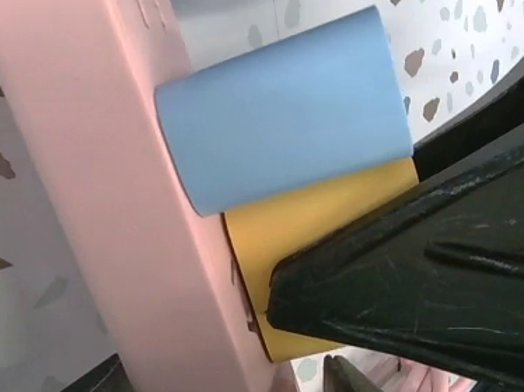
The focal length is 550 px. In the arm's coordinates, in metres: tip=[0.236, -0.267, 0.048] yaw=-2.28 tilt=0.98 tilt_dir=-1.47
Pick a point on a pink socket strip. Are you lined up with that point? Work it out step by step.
Pink socket strip: pixel (80, 42)
Spot straight below the gripper: (229, 364)
Offset right in the image ≈ -0.047 m
Offset up in the image ≈ 0.073 m
Image right, in the arm's axes = (cos(yaw), sin(yaw)) = (cos(-2.28), sin(-2.28)) = (-0.651, -0.759)
Image up, in the arm's axes = (-sin(yaw), cos(yaw)) = (0.759, -0.651)
Move = offset right × image right + offset up × image up = -0.047 × (-0.651, -0.759) + 0.073 × (0.759, -0.651) = (0.086, -0.012) m
Target = tip + move = (0.236, -0.267) + (0.086, -0.012) = (0.322, -0.279) m
Length of the move = √(0.086² + (-0.012)²) = 0.087 m
Lined up (within 0.02 m)? 0.087 ≥ 0.02, so no
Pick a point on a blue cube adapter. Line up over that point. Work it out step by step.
Blue cube adapter: pixel (304, 109)
Spot straight below the gripper: (229, 364)
Offset right in the image ≈ -0.020 m, ignoring height (the point only appears right of the landing spot because of the viewpoint)
Offset up in the image ≈ 0.062 m
Image right, in the arm's axes = (cos(yaw), sin(yaw)) = (cos(-2.28), sin(-2.28)) = (-0.651, -0.759)
Image up, in the arm's axes = (-sin(yaw), cos(yaw)) = (0.759, -0.651)
Move = offset right × image right + offset up × image up = -0.020 × (-0.651, -0.759) + 0.062 × (0.759, -0.651) = (0.060, -0.025) m
Target = tip + move = (0.236, -0.267) + (0.060, -0.025) = (0.296, -0.292) m
Length of the move = √(0.060² + (-0.025)²) = 0.065 m
Lined up to begin with (within 0.02 m)? 0.065 ≥ 0.02, so no
